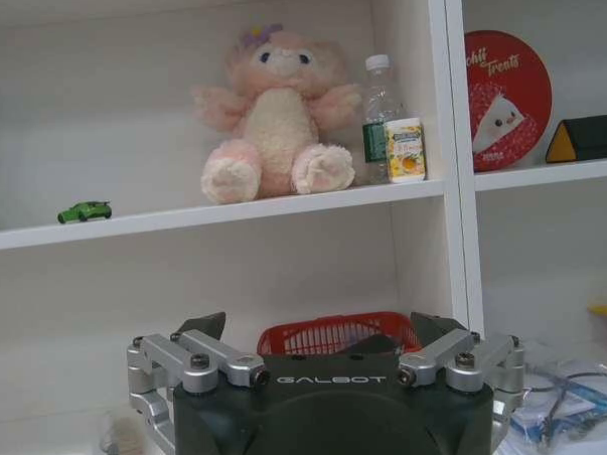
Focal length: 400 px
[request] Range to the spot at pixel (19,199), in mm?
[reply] Somewhere near 666 millimeters.
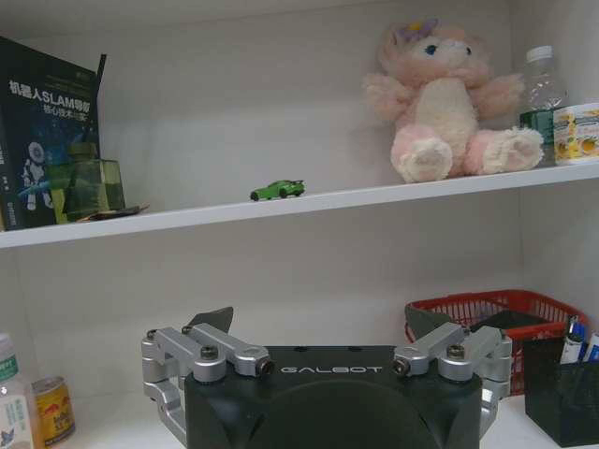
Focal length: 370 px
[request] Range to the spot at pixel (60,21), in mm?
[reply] Somewhere near 594 millimeters.
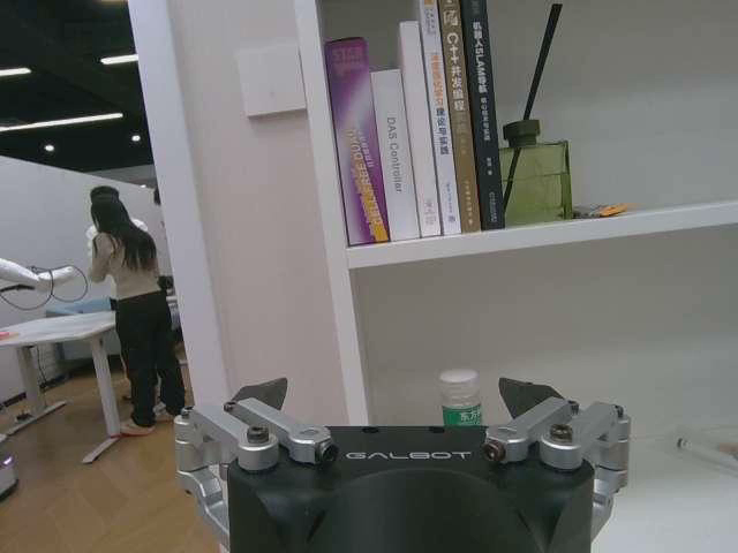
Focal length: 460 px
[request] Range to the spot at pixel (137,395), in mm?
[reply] Somewhere near 2789 millimeters.
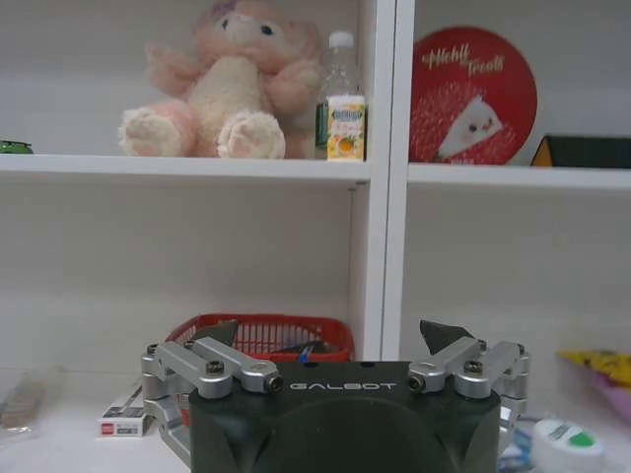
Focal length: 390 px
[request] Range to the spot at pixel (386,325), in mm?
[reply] Somewhere near 410 millimeters.
